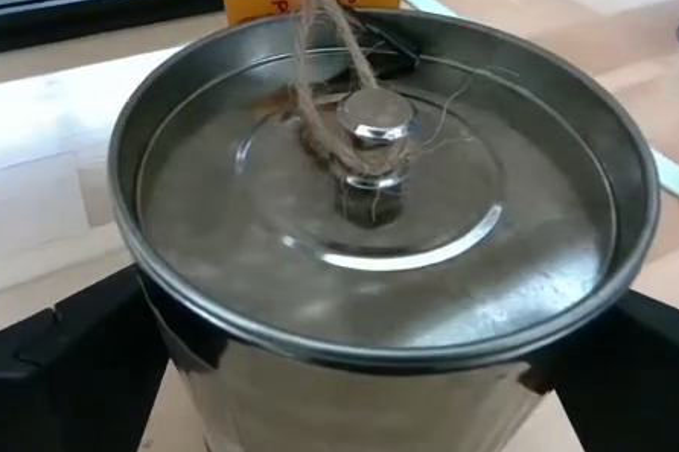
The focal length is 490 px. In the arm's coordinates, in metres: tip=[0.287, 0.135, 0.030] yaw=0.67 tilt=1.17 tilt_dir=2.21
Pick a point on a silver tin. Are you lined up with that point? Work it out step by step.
Silver tin: at (379, 236)
Spot straight below the gripper: (350, 272)
Offset right in the picture ≈ 0.002 m
Offset up in the picture ≈ -0.009 m, ignoring height (the point only appears above the landing spot because of the viewpoint)
Picture right, in the arm's axes = (cos(yaw), sin(yaw)) = (cos(0.67), sin(0.67)) = (0.784, 0.621)
Picture up, in the arm's axes = (-sin(yaw), cos(yaw)) = (-0.621, 0.784)
Move = offset right × picture right + offset up × picture up = 0.002 × (0.784, 0.621) + (-0.009) × (-0.621, 0.784) = (0.007, -0.006) m
New position = tip + move = (0.287, 0.135) + (0.007, -0.006) = (0.294, 0.129) m
Distance to move = √(0.007² + (-0.006)²) = 0.009 m
Lined up (within 0.02 m)? 0.009 < 0.02, so yes
